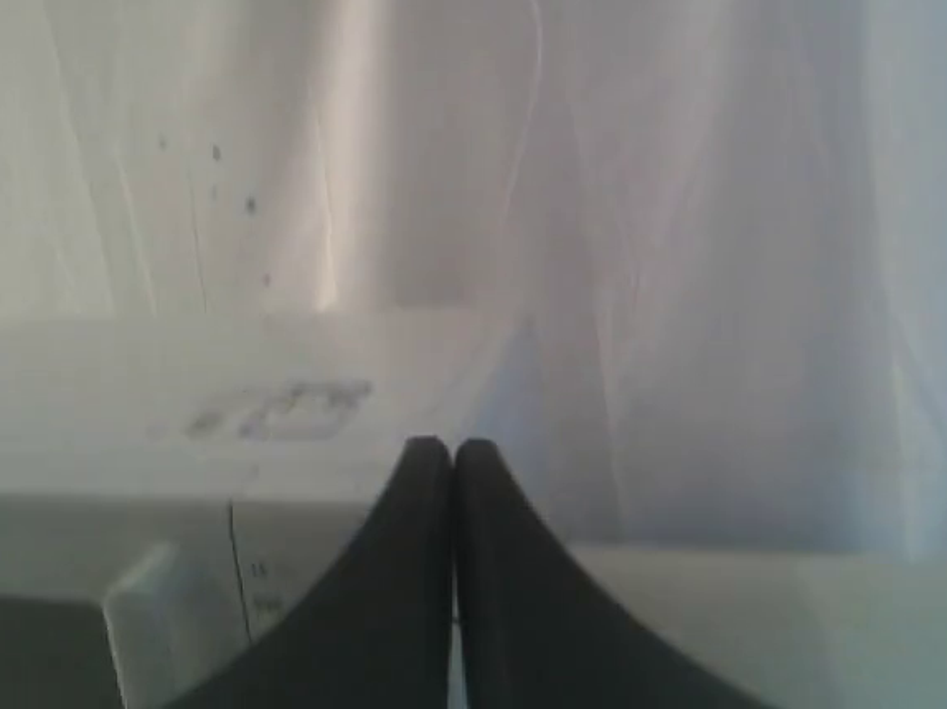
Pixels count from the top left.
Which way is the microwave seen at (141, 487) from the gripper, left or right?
left
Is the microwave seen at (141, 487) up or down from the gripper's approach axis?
down
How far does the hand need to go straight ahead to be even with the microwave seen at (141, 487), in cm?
around 19 cm
